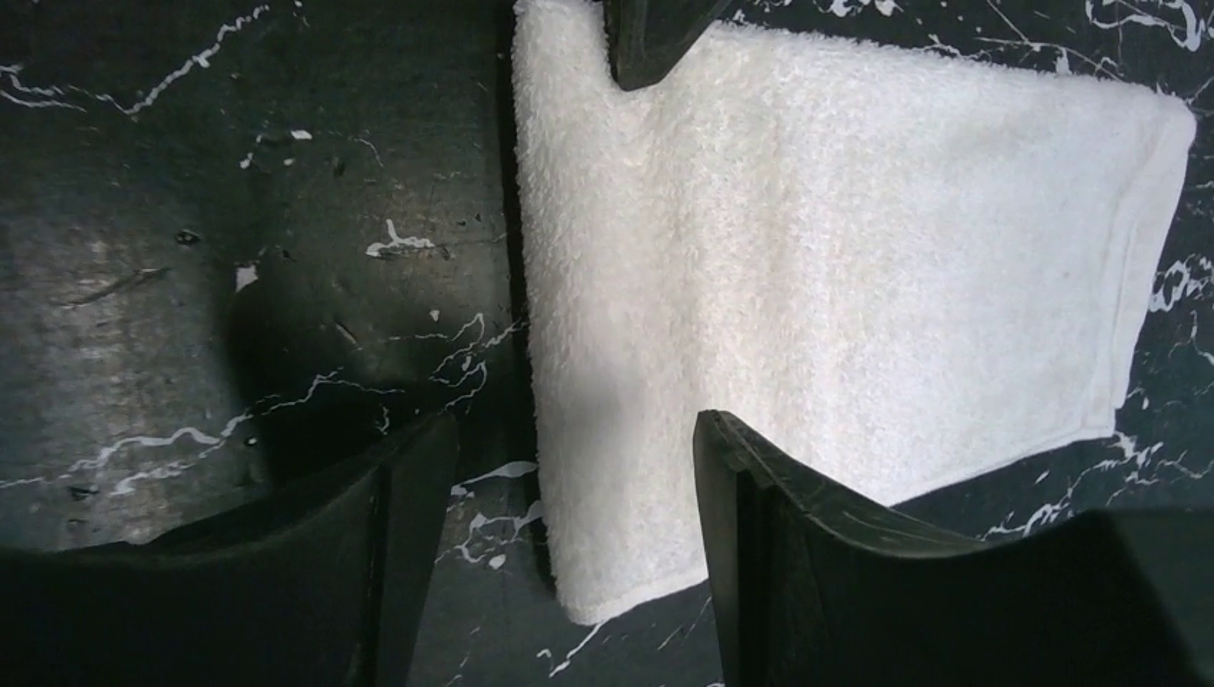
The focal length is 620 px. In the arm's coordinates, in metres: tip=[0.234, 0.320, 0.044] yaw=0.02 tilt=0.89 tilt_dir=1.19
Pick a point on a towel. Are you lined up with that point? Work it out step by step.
Towel: pixel (845, 225)
Where the gripper would land if it went straight down: (549, 411)
Gap right in the image ≈ 0.110 m
Gap up in the image ≈ 0.054 m
Image right, in the arm's axes = (cos(yaw), sin(yaw)) = (cos(0.02), sin(0.02)) = (1.000, 0.020)
Image up, in the arm's axes = (-sin(yaw), cos(yaw)) = (-0.020, 1.000)
Move = gap right * image right + gap up * image up = 0.110 * (1.000, 0.020) + 0.054 * (-0.020, 1.000) = (0.109, 0.056) m
Target = tip + move = (0.234, 0.320) + (0.109, 0.056) = (0.343, 0.376) m
Length of the move = sqrt(0.109^2 + 0.056^2) = 0.123 m
Lined up (within 0.02 m)? 0.123 >= 0.02, so no
